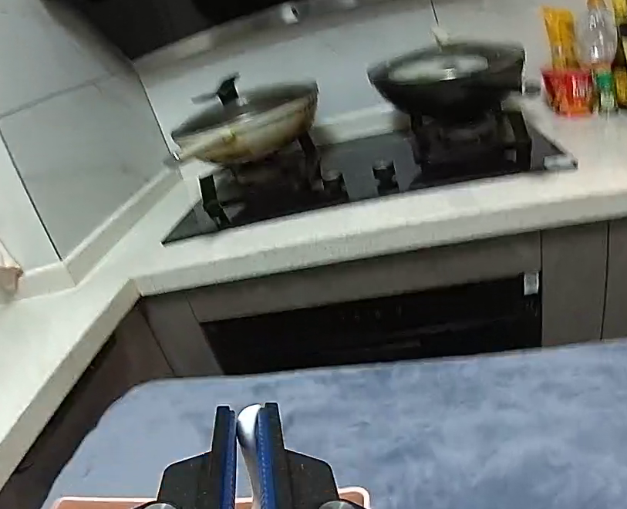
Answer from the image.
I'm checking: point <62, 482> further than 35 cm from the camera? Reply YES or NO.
YES
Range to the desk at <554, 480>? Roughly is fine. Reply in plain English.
Estimated at 30 cm.
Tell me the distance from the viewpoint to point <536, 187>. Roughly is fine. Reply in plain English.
I'd estimate 68 cm.
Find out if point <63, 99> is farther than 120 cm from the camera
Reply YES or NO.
NO
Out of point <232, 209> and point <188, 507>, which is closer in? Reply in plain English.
Point <188, 507> is the nearer one.
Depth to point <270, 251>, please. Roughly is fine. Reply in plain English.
I'd say 73 cm.
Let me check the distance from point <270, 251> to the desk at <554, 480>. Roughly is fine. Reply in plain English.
Straight line: 52 cm.
